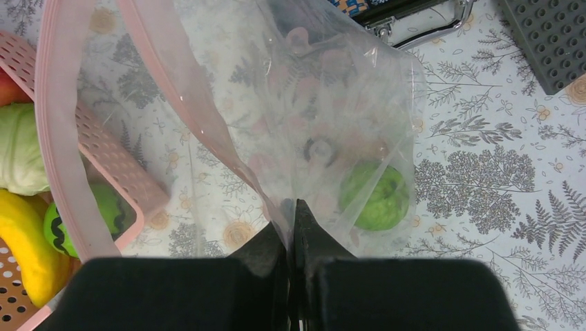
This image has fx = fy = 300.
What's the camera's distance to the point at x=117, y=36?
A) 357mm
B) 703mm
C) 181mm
A)
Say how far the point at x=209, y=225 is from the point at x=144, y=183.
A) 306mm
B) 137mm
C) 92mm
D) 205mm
C)
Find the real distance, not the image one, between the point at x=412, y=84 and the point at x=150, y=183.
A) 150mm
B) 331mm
B)
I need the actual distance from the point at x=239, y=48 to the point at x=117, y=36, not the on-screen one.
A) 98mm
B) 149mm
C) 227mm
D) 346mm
B)
